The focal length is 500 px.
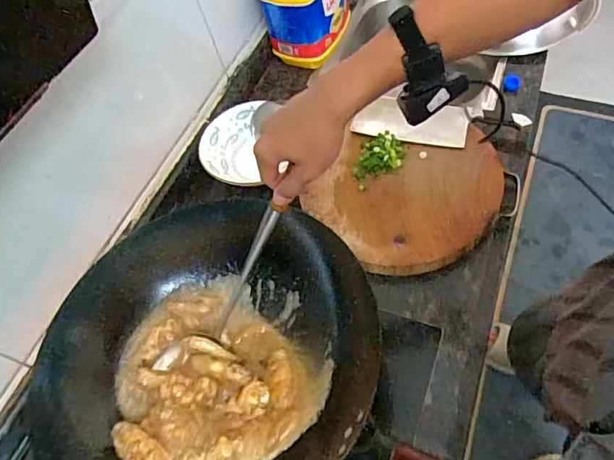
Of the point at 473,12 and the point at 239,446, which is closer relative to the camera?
the point at 473,12

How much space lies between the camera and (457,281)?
788mm

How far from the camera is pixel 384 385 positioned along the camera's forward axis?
2.371 ft

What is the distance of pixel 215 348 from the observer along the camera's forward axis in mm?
652

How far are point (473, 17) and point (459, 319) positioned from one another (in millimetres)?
491

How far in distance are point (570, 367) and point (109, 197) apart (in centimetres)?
71.6

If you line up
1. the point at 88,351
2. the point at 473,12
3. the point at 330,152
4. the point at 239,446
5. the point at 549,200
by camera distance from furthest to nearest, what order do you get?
the point at 549,200 → the point at 88,351 → the point at 239,446 → the point at 330,152 → the point at 473,12

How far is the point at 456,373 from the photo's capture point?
0.72 m

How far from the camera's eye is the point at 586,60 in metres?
1.85

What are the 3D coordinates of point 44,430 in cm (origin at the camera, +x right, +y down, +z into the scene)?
(-29.7, 22.7, 64.3)

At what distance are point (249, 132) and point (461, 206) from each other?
0.42 metres

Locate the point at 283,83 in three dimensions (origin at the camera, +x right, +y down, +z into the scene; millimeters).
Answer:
(-49, -327, 1090)

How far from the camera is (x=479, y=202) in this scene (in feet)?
2.66

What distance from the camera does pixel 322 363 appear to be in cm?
65.8

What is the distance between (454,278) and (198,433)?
0.42m

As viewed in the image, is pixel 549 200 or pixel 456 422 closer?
pixel 456 422

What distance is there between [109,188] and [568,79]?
1.86 m

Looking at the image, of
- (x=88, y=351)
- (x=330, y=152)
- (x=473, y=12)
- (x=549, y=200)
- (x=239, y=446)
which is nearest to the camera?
(x=473, y=12)

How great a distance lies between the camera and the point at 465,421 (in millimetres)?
696

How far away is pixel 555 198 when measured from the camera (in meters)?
1.72

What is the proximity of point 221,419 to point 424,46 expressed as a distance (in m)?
0.49

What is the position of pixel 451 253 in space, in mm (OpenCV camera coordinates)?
(232, 36, 778)

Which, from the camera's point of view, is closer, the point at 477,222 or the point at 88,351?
the point at 88,351
